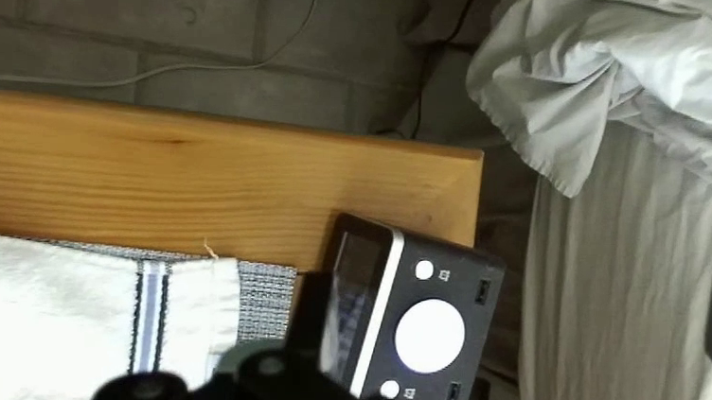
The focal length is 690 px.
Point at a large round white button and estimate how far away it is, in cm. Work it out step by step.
Location: (430, 337)
Edge pixels: (403, 363), (456, 309)
Span in the image = √((456 − 403)² + (363 − 309)²) = 76 px
Actual span ≈ 3.9 cm
Distance from the camera = focal length × actual span / span in the image = 690 × 3.9 / 76 = 35.4 cm
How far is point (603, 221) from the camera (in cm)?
69.8
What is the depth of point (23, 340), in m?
0.351
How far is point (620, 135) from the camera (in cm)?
67.9
